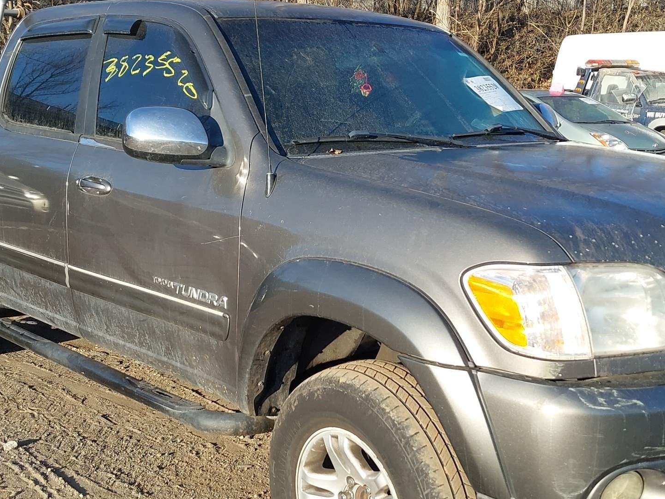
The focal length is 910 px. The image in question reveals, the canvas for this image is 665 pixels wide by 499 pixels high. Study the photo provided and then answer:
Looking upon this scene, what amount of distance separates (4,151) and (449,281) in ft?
8.85

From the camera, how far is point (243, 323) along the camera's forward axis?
3.08 metres

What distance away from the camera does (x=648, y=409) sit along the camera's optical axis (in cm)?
232

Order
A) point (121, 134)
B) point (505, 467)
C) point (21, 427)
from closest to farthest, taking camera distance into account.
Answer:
point (505, 467), point (121, 134), point (21, 427)

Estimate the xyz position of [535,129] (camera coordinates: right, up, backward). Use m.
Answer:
(0.88, 0.52, -3.92)

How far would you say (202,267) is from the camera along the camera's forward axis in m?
3.25

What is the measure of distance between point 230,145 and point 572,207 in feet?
4.04

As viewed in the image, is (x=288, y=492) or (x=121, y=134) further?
(x=121, y=134)

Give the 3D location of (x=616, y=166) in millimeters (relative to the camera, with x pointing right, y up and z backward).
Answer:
(1015, 298, -3246)

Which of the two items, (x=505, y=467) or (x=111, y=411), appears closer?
(x=505, y=467)

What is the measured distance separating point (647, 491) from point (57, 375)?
381 cm

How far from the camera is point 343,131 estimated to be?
3.35 meters

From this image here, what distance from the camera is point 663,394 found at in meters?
2.36

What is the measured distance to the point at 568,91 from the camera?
16119 millimetres

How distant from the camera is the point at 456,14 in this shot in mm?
20325

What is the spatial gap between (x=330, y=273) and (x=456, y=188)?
467 mm

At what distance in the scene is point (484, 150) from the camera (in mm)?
3411

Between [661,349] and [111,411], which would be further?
[111,411]

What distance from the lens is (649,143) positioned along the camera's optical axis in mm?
12516

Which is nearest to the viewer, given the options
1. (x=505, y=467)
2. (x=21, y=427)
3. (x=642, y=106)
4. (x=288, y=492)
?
(x=505, y=467)

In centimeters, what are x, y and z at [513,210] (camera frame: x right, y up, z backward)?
(51, 11, -259)

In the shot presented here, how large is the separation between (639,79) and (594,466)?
14.9 meters

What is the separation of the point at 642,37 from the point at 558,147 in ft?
52.9
